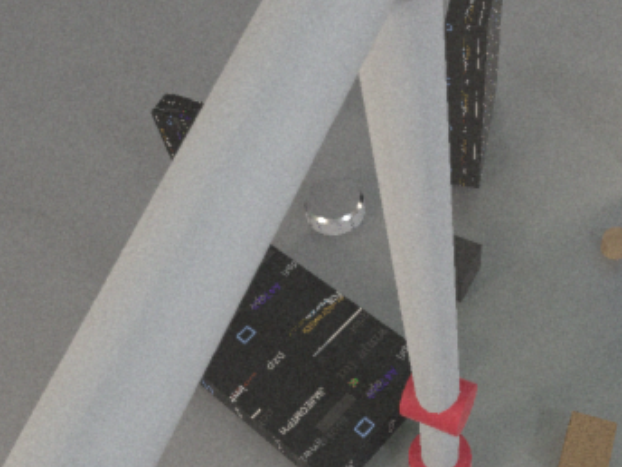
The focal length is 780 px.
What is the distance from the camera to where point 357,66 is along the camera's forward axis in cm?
28.9

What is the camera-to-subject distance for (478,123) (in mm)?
1024

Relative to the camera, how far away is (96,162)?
1.261m

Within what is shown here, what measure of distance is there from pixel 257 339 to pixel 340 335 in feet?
0.337

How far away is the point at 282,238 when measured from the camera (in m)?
1.117

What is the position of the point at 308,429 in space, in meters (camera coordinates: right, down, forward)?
(-0.004, 0.224, 0.873)

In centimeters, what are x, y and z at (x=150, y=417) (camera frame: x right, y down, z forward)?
(-5.0, 5.8, 24.4)

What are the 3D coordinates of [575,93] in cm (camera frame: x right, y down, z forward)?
(41.7, -22.1, 121.1)

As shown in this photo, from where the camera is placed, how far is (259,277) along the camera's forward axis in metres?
1.014

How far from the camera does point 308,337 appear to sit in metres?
0.948

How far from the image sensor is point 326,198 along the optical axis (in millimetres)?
1104

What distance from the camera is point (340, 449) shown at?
0.852 metres

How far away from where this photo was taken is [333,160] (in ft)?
3.920
